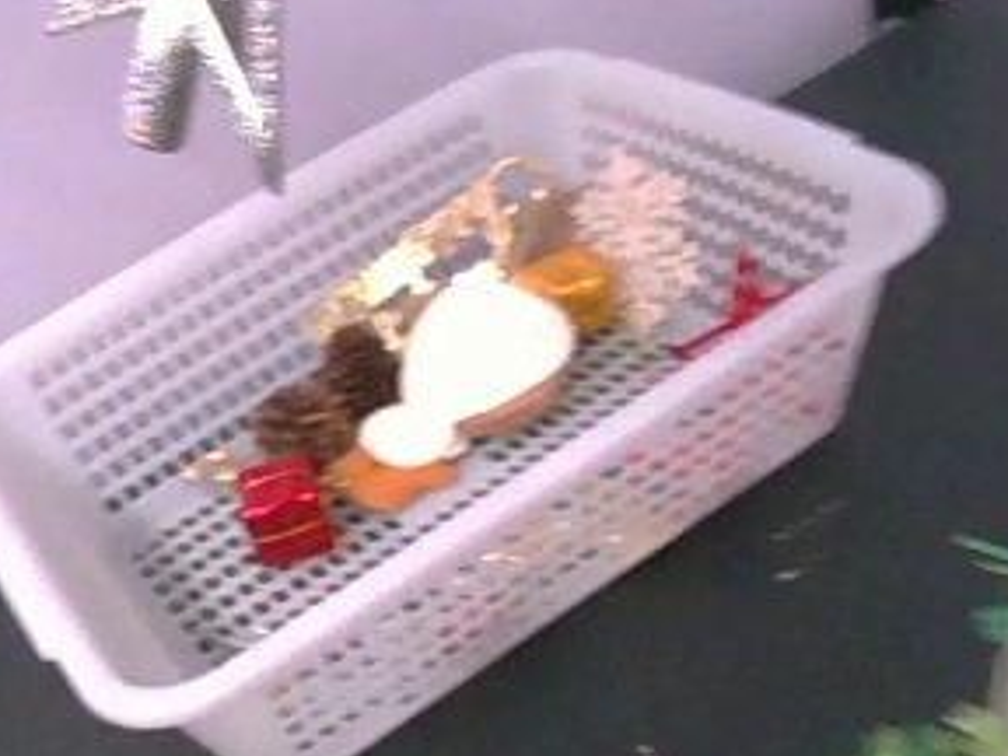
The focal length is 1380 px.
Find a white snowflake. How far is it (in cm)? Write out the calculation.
Position in the image: (635, 211)
Edge pixels: (610, 163), (677, 298)
Size in the image = √((677 − 610)² + (298 − 163)²) = 151 px
Physical size ≈ 7.1 cm
Distance = focal length × physical size / size in the image = 1380 × 7.1 / 151 = 64.9 cm
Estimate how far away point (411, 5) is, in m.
0.705
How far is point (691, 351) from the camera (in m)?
0.593
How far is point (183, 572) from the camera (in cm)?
61.2
